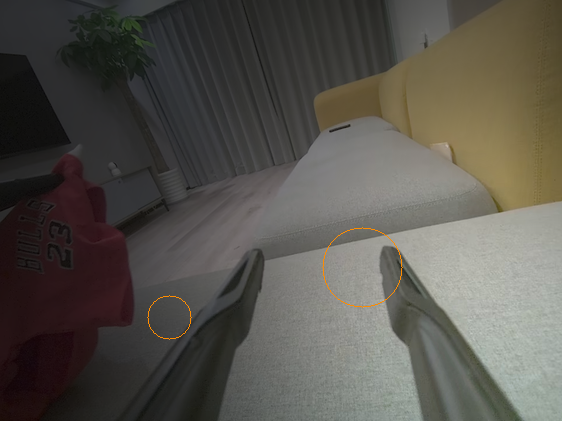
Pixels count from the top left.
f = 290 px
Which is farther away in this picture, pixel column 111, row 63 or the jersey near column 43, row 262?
Pixel column 111, row 63.

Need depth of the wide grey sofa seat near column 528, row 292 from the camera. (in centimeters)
21.1cm.

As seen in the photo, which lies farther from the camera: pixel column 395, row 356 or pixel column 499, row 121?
Pixel column 499, row 121.

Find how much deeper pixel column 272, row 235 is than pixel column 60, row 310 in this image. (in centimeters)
42.8cm.

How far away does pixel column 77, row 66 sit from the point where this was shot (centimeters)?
302.3cm.

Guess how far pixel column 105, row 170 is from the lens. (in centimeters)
306.1cm.

